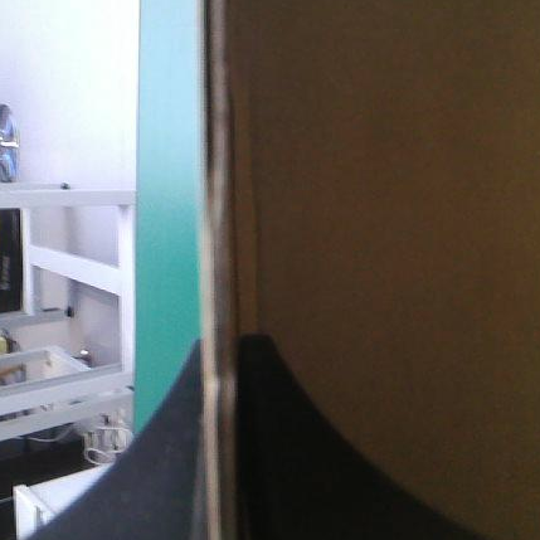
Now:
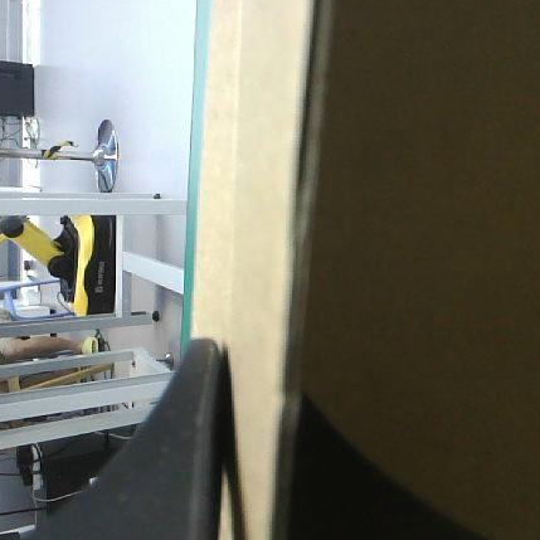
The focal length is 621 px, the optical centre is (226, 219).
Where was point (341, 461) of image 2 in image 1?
on the gripper
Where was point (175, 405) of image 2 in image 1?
on the gripper
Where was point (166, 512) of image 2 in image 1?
on the gripper
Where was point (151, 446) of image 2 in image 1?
on the gripper
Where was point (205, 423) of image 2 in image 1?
on the gripper
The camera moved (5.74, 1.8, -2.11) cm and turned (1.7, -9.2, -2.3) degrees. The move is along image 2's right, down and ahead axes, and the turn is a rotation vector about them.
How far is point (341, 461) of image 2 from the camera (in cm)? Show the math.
Match in image 1: it moves with the camera, so can't triangulate
Depth by eye ≈ 7.5 cm
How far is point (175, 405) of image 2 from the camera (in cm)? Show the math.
Match in image 1: it moves with the camera, so can't triangulate
Depth by eye ≈ 9.0 cm
